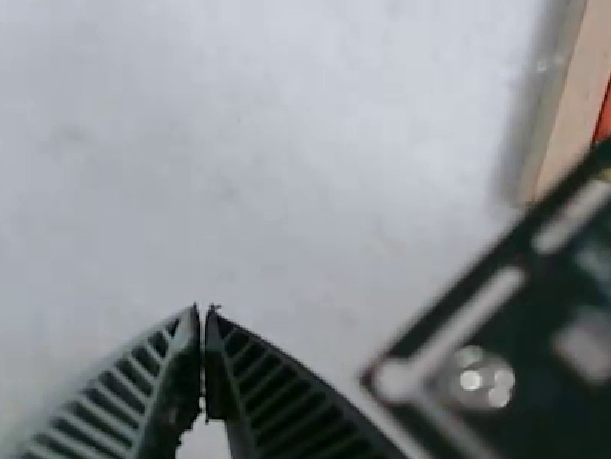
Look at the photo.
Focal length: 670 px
Operator: What's the depth of the spot at 447,63 in this frame, in centimeters? Answer in a sentence.
Robot: The depth of the spot at 447,63 is 15.9 cm.
Operator: Tell me if the spot at 383,91 is nearer to the camera than 10 cm.
Robot: Nope.
Operator: Compute the depth of the spot at 303,48 in camera coordinates. In centimeters, please. Answer in a sentence.
Robot: Looking through the camera, the spot at 303,48 is about 15.4 cm away.
Operator: Estimate the camera's range to the spot at 141,202. In centimeters, please. Answer in a sentence.
Robot: The spot at 141,202 is at a depth of 14.7 cm.
Operator: Looking at this photo, what's the depth of the spot at 447,8, in centimeters? Answer in a sentence.
Robot: The spot at 447,8 is at a depth of 16.0 cm.
